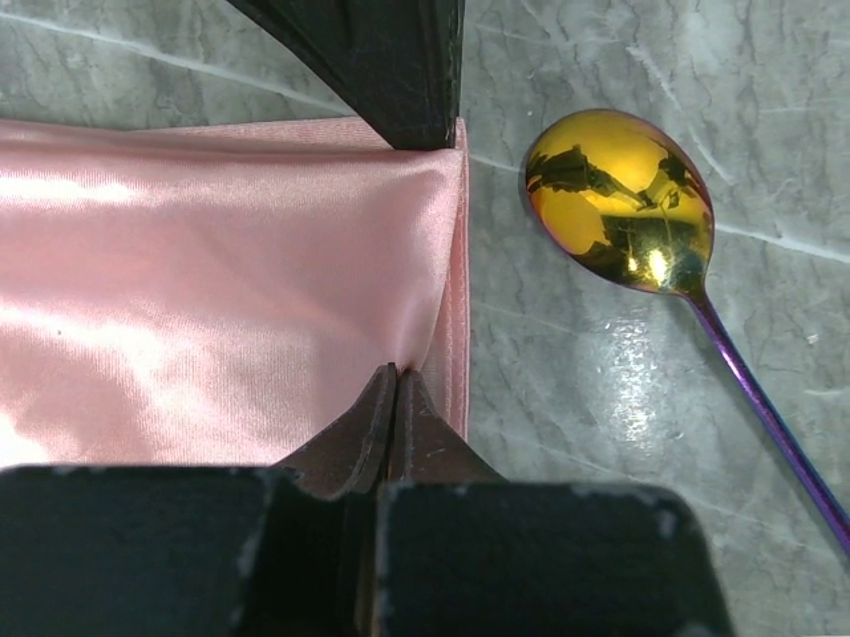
Relative to the pink napkin near x=210, y=285, tell me if the spoon near x=615, y=189 is right or left in the image.
right
Picture the gripper moving 1cm forward the way it points: would its fingertips end up past the pink napkin near x=210, y=285? True or false?
false
To head to the pink napkin near x=210, y=285, should the spoon near x=615, y=189 move down or up in the image?
down
